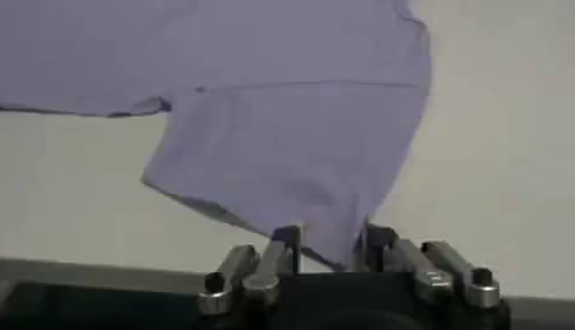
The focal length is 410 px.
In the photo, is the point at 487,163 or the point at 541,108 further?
the point at 541,108

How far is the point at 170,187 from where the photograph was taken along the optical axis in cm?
25.6

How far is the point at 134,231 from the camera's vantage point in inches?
9.29

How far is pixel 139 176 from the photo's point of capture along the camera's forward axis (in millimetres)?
265

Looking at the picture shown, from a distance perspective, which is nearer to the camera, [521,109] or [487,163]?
[487,163]

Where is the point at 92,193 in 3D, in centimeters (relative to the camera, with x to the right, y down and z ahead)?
(-11.6, 1.7, 25.6)

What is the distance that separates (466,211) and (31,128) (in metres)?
0.297

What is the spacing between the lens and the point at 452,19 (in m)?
0.411

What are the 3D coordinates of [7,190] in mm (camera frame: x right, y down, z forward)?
(-166, 15, 258)

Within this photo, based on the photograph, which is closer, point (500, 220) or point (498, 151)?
point (500, 220)

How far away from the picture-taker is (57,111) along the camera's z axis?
0.311 m

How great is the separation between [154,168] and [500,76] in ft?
0.955

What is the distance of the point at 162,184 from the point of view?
25.7cm

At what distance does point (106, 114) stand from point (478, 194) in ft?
0.874

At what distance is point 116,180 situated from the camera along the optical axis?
26.3 centimetres

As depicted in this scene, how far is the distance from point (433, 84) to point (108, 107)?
0.842ft

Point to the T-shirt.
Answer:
(235, 43)

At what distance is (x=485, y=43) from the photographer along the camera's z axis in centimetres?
37.6
